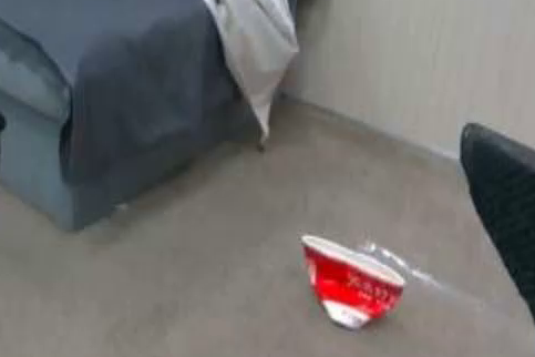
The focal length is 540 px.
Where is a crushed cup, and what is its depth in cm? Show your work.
Pixel: (351, 279)
Opposite edges: (309, 274), (397, 304)
Apparent size = √((397 − 309)² + (304 − 274)²) = 93 px
True size ≈ 13.2 cm
Depth = focal length × true size ÷ apparent size = 540 × 13.2 ÷ 93 = 76.6 cm
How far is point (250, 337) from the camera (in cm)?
79.3
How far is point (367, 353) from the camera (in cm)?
78.1
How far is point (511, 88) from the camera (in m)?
1.14
